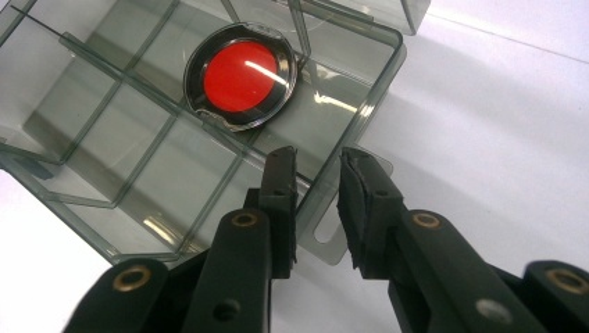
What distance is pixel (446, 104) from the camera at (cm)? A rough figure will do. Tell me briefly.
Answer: About 14 centimeters.
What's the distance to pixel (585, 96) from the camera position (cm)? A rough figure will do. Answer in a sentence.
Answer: The camera is 13 centimeters from pixel (585, 96).
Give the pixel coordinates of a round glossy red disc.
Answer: (241, 75)
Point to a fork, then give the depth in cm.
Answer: I can't see the fork here.
